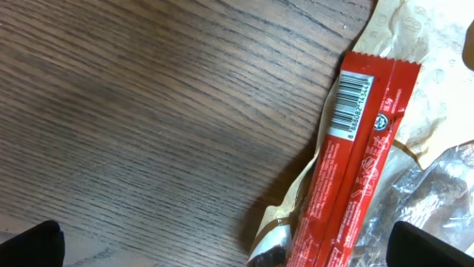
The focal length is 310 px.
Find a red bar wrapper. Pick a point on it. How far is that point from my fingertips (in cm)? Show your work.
Where the fingertips would meet: at (218, 238), depth ~ 9.5 cm
Red bar wrapper: at (369, 107), depth ~ 14.5 cm
Forward = object depth - fingertip depth = 14.5 - 9.5 = 5.0 cm
Right of the fingertips ~ 7.1 cm
Down from the fingertips ~ -4.5 cm
Total distance = sqrt(forward**2 + right**2 + down**2) = sqrt(5.0**2 + 7.1**2 + (-4.5)**2) = 9.8 cm
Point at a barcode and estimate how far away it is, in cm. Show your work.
Location: (355, 82)
Edge pixels: (344, 138), (357, 74)
Size in the image = sqrt((357 - 344)**2 + (138 - 74)**2) = 65 px
Physical size ~ 3.2 cm
Distance from the camera = focal length * physical size / size in the image = 310 * 3.2 / 65 = 15.3 cm
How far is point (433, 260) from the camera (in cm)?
6.7
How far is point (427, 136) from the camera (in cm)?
14.6
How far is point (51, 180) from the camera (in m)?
0.17
